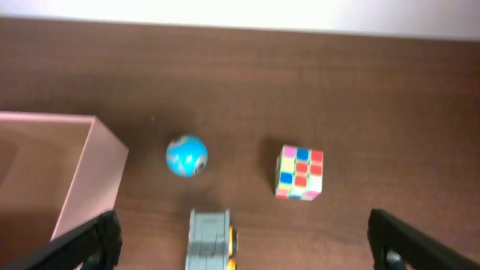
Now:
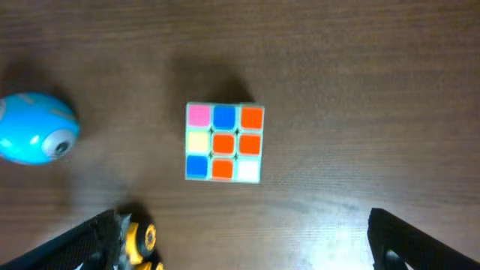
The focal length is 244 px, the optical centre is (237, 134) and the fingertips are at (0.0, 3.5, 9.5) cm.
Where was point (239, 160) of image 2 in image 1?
[310, 177]
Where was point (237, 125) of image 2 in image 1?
[309, 158]
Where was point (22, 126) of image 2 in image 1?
[187, 150]
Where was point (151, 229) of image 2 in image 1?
[237, 237]
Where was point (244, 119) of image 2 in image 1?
[313, 156]
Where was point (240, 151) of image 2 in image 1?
[310, 173]
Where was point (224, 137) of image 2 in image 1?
[302, 164]
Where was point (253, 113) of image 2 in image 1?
[317, 154]
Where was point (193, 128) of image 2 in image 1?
[285, 157]
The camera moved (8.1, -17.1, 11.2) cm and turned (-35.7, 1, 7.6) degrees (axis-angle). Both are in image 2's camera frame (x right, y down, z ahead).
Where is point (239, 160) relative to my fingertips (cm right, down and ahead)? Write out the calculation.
In image 1: (310, 177)
Lens distortion: small
Corrected for the turn = (310, 177) rotated by (35.7, -1, -7.6) degrees = (307, 6)
Parallax in y = 6 − 160 = -154 px
Pixels from centre = 6 − 134 = -128 px
Depth = (focal length × move down − pixels from centre × move ahead) / parallax = (244 × (-17.1) − (-128) × 11.2) / (-154) = (-4172.4 − (-1433.6)) / (-154) = -2738.8 / (-154) = 17.8 cm
Right of the camera = (x − centre x) × depth / focal length = (239 − 237) × 17.8 / 244 = 0.1 cm
Down from the camera = (y − centre y) × depth / focal length = (160 − 134) × 17.8 / 244 = 1.9 cm
From the fingertips = (right, down, depth) − fingertips = (0.1, 1.9, 17.8) − (0.0, 3.5, 9.5) = (0.1, -1.6, 8.3) cm
Between the fingers? no
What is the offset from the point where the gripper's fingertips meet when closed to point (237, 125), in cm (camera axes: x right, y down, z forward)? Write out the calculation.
In image 1: (309, 158)
Lens distortion: small
Corrected for the turn = (309, 158) rotated by (35.7, -1, -7.6) degrees = (307, -19)
Parallax in y = -19 − 125 = -144 px
Pixels from centre = -19 − 134 = -153 px
Depth = (focal length × move down − pixels from centre × move ahead) / parallax = (244 × (-17.1) − (-153) × 11.2) / (-144) = (-4172.4 − (-1713.6)) / (-144) = -2458.8 / (-144) = 17.1 cm
Right of the camera = (x − centre x) × depth / focal length = (237 − 237) × 17.1 / 244 = 0.0 cm
Down from the camera = (y − centre y) × depth / focal length = (125 − 134) × 17.1 / 244 = -0.6 cm
From the fingertips = (right, down, depth) − fingertips = (0.0, -0.6, 17.1) − (0.0, 3.5, 9.5) = (0.0, -4.1, 7.6) cm
Between the fingers? no
